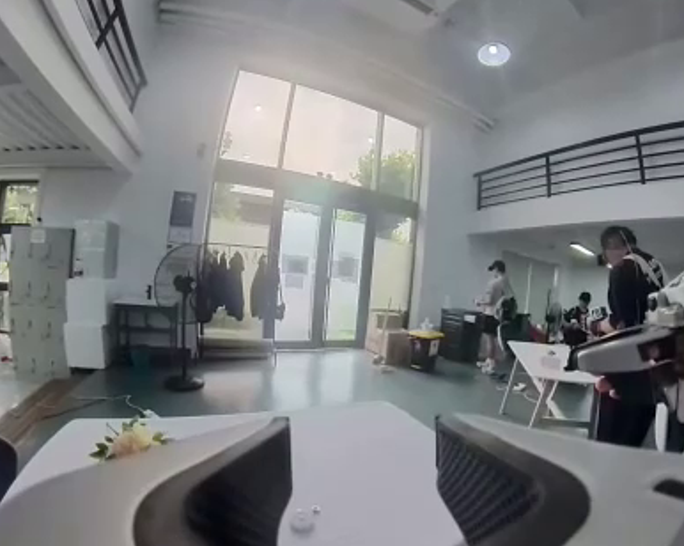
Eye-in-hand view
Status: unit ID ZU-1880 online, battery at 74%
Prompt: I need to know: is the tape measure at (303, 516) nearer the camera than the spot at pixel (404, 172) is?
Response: Yes

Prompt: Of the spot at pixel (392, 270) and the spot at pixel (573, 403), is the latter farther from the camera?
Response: No

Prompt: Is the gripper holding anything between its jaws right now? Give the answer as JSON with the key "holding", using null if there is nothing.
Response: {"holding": null}

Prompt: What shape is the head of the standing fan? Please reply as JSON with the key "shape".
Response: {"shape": "round"}

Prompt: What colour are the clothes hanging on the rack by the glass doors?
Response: The clothes hanging on the rack are dark, close to black.

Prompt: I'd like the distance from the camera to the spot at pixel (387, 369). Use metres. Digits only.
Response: 3.66

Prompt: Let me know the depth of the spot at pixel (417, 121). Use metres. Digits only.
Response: 5.08

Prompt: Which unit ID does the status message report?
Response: The status message reports unit ID ZU-1880.

